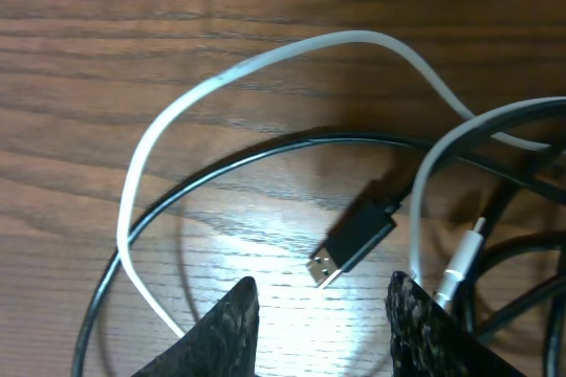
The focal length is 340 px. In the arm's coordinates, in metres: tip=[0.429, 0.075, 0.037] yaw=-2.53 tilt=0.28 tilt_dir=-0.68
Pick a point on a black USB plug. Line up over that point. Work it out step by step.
Black USB plug: pixel (350, 240)
Going straight down, the gripper lands at: (324, 255)
Error right in the picture ≈ 0.011 m
Error up in the picture ≈ 0.008 m
Picture right, in the arm's axes = (cos(yaw), sin(yaw)) = (cos(-2.53), sin(-2.53)) = (-0.819, -0.574)
Picture up, in the arm's axes = (-sin(yaw), cos(yaw)) = (0.574, -0.819)
Move = error right * picture right + error up * picture up = 0.011 * (-0.819, -0.574) + 0.008 * (0.574, -0.819) = (-0.004, -0.013) m
New position = tip + move = (0.429, 0.075) + (-0.004, -0.013) = (0.425, 0.062) m
Distance to move = sqrt((-0.004)^2 + (-0.013)^2) = 0.014 m
Lined up to begin with (within 0.02 m)? 0.014 < 0.02, so yes
